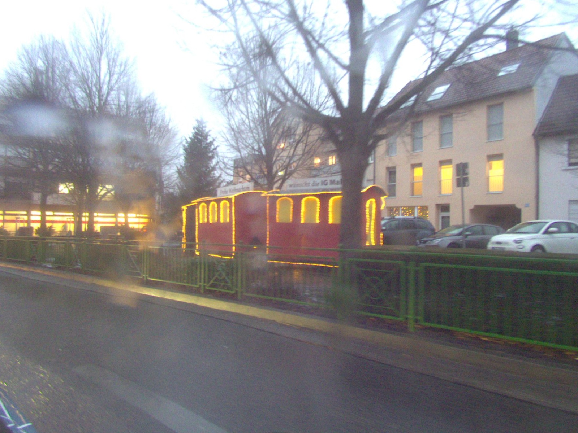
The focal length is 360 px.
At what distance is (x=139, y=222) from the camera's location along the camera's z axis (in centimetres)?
4059

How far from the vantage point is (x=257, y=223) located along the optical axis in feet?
37.9

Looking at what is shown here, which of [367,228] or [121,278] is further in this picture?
[121,278]

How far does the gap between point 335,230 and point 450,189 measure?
17073 millimetres

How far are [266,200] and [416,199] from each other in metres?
16.1

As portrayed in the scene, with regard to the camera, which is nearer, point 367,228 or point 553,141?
point 367,228

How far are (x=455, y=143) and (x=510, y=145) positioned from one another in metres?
3.10

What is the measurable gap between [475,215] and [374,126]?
65.1ft

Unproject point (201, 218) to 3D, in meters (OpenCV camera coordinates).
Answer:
(-3.19, 0.07, 13.01)

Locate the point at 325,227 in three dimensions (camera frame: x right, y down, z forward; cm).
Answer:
(94, 27, 941)

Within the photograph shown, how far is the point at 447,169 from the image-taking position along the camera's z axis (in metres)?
23.6

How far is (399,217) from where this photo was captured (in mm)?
16032

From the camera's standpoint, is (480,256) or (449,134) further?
(449,134)

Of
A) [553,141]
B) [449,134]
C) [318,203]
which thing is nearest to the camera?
[318,203]

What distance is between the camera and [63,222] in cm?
3685

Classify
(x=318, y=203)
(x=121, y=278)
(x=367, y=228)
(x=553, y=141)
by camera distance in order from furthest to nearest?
(x=553, y=141) > (x=318, y=203) > (x=121, y=278) > (x=367, y=228)

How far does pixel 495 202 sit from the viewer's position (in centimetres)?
2117

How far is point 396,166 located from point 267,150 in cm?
750

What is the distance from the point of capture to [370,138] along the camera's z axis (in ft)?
19.9

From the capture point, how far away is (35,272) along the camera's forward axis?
35.3 feet

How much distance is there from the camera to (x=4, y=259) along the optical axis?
516 inches

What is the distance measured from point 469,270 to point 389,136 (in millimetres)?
3489

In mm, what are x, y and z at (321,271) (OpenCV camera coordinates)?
(843, 1405, 9490)
